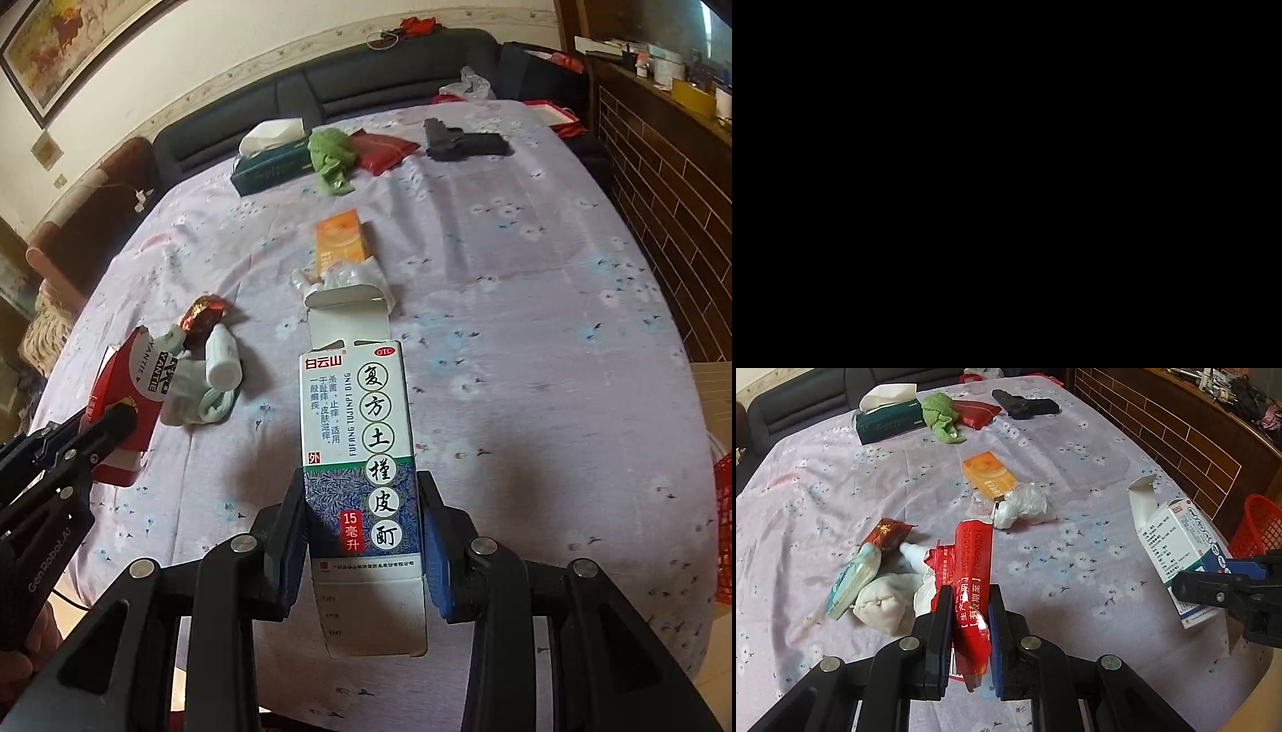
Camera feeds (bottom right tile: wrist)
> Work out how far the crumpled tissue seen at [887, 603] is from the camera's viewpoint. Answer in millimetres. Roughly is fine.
196mm
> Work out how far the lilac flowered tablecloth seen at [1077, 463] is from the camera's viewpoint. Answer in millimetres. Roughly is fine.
379mm
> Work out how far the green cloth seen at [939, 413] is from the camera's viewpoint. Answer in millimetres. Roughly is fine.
467mm
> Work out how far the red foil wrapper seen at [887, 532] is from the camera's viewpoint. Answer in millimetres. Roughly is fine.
281mm
